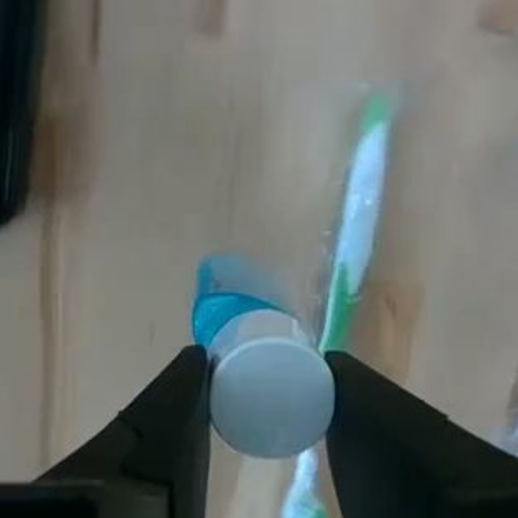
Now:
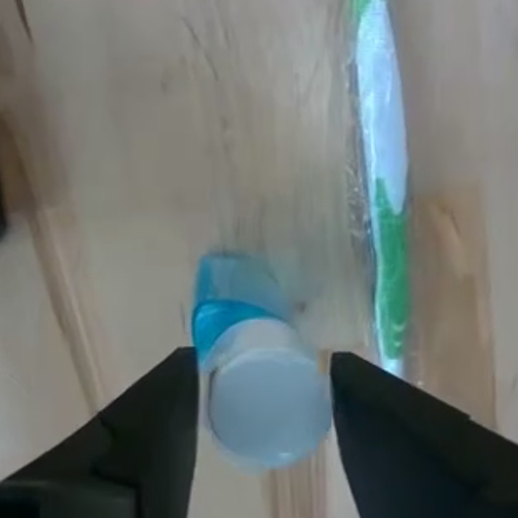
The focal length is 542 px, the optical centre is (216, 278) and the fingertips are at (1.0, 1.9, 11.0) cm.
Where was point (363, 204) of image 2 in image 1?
[327, 278]
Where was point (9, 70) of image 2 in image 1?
[69, 84]
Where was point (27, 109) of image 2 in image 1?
[75, 119]
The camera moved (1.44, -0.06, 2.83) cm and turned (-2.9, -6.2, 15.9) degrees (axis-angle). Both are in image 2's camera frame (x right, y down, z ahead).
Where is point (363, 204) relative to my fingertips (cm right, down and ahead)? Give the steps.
Same point in image 1: (327, 278)
Lens distortion: small
With the camera's turn undone = (327, 278) rotated by (2.9, 6.2, -15.9) degrees = (381, 211)
Shift in x = 381 - 363 = 18 px
Pixels from centre = 381 - 216 = 165 px
Depth = (focal length × move right - pixels from centre × move ahead) / shift = (542 × 1.44 - 165 × 2.83) / 18 = (780.48 - 466.95) / 18 = 313.53 / 18 = 17.4 cm
Right of the camera = (x - centre x) × depth / focal length = (363 - 216) × 17.4 / 542 = 4.7 cm
Down from the camera = (y - centre y) × depth / focal length = (204 - 278) × 17.4 / 542 = -2.4 cm
From the fingertips = (right, down, depth) - fingertips = (4.7, -2.4, 17.4) - (1.0, 1.9, 11.0) = (3.7, -4.3, 6.4) cm
Between the fingers? no
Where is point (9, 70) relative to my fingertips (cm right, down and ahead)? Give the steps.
Same point in image 1: (69, 84)
Lens distortion: small
With the camera's turn undone = (69, 84) rotated by (2.9, 6.2, -15.9) degrees = (77, 98)
Shift in x = 77 - 9 = 68 px
Pixels from centre = 77 - 216 = -139 px
Depth = (focal length × move right - pixels from centre × move ahead) / shift = (542 × 1.44 - (-139) × 2.83) / 68 = (780.48 - (-393.37)) / 68 = 1173.85 / 68 = 17.3 cm
Right of the camera = (x - centre x) × depth / focal length = (9 - 216) × 17.3 / 542 = -6.6 cm
Down from the camera = (y - centre y) × depth / focal length = (70 - 278) × 17.3 / 542 = -6.6 cm
From the fingertips = (right, down, depth) - fingertips = (-6.6, -6.6, 17.3) - (1.0, 1.9, 11.0) = (-7.6, -8.5, 6.3) cm
Between the fingers? no
